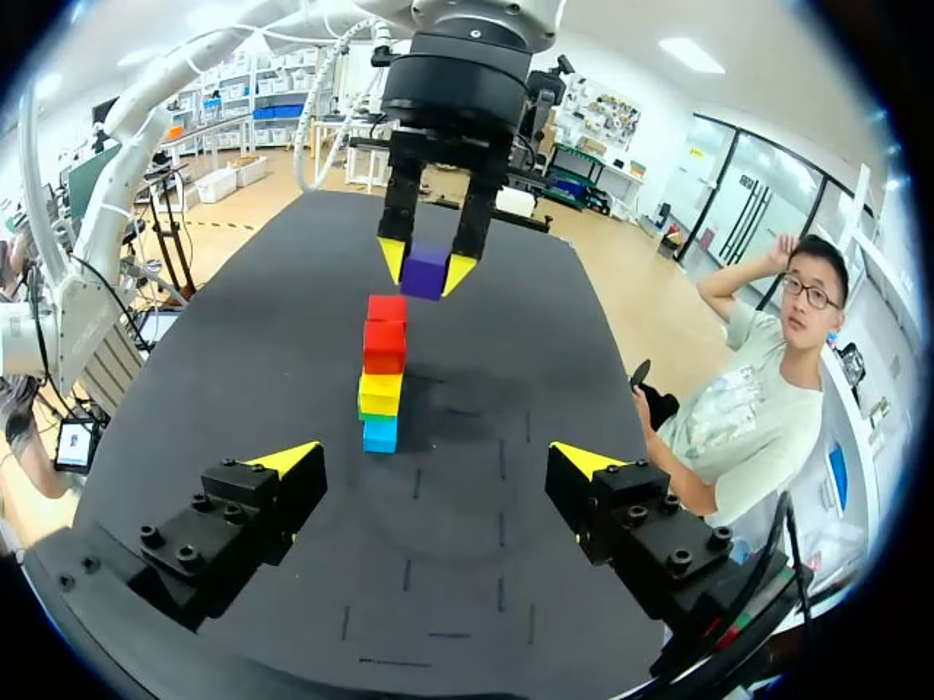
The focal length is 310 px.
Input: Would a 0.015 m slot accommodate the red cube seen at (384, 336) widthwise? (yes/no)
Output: no
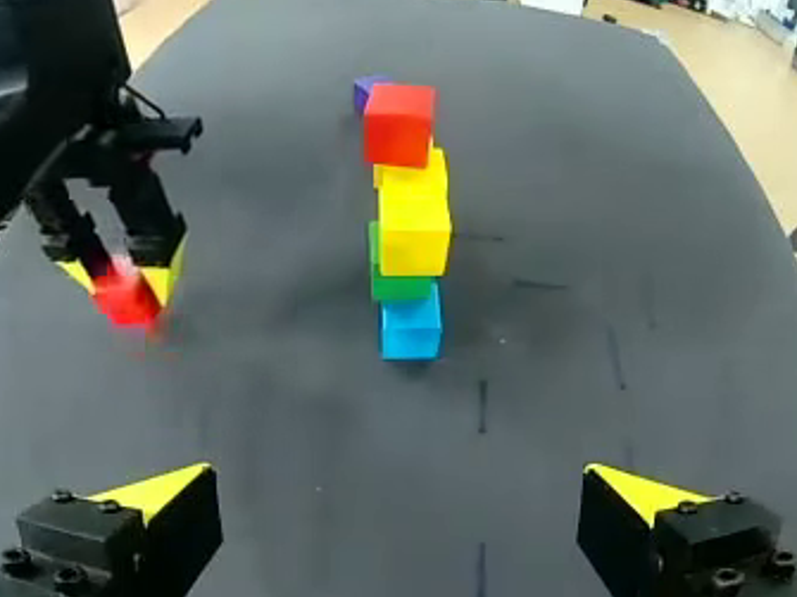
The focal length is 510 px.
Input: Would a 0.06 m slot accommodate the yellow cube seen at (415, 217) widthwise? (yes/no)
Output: yes
